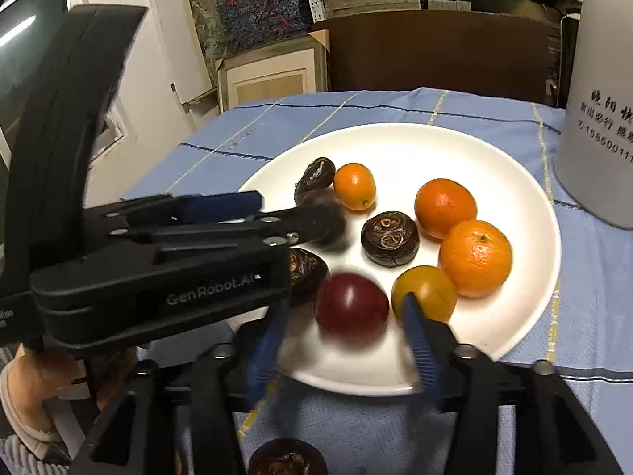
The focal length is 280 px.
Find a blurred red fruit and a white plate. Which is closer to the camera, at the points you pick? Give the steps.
Blurred red fruit: pixel (351, 304), depth ≈ 12.3 cm
White plate: pixel (514, 174), depth ≈ 19.5 cm
Comparison: 12.3 < 19.5
Closer to the camera: blurred red fruit
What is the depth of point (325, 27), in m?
0.862
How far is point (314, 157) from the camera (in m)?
0.272
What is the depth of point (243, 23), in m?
1.032
